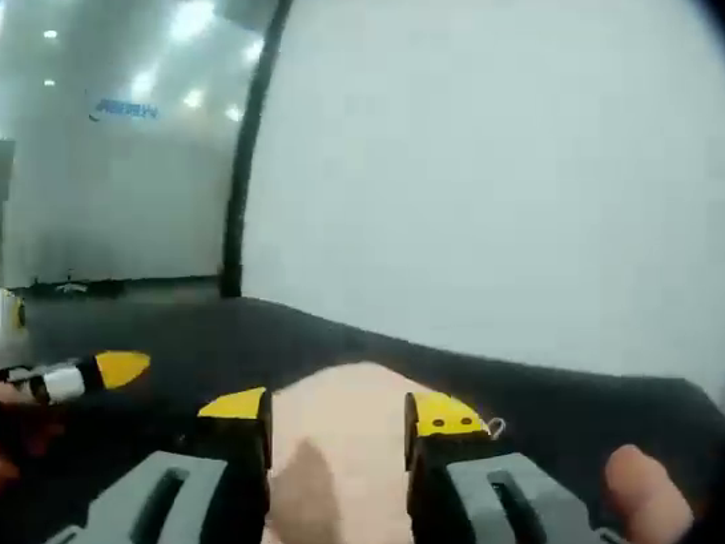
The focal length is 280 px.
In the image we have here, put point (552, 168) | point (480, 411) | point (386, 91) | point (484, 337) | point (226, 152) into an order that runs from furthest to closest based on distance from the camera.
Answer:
1. point (226, 152)
2. point (386, 91)
3. point (484, 337)
4. point (552, 168)
5. point (480, 411)

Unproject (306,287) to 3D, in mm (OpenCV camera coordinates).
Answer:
(-148, 43, 734)

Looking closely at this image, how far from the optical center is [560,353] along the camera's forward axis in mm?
402

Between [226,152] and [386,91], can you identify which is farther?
[226,152]

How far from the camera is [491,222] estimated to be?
469mm

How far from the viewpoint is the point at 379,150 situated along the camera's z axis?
589 mm

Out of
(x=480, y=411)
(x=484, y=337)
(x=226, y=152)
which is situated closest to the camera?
(x=480, y=411)

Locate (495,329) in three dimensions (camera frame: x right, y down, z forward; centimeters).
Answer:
(24.9, 10.7, 47.4)

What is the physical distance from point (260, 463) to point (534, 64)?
0.682 m

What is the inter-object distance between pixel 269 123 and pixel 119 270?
66.7 centimetres

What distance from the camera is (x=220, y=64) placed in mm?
661

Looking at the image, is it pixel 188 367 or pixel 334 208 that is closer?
pixel 188 367

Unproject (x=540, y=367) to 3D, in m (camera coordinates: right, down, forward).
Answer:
(0.320, 0.171, 0.405)

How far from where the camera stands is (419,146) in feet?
1.761

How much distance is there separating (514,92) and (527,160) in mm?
149

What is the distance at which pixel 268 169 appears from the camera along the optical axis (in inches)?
31.75

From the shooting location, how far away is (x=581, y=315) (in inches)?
14.87

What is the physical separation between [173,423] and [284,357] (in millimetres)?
236

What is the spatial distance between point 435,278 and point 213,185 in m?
0.732

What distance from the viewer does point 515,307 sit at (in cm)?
45.2

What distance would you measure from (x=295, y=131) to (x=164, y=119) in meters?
0.413

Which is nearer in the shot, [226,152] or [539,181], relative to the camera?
[539,181]

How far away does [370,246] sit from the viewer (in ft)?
2.025
